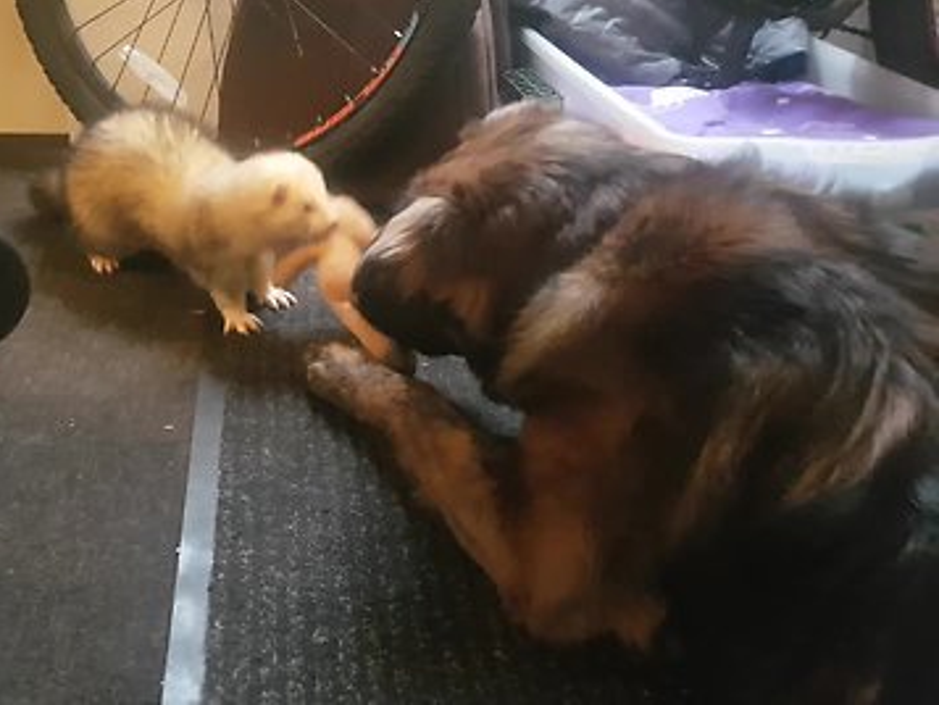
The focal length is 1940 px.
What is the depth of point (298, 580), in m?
1.57
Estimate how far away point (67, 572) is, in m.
1.60
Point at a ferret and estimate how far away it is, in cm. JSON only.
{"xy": [190, 206], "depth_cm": 192.9}
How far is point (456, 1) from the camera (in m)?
2.00
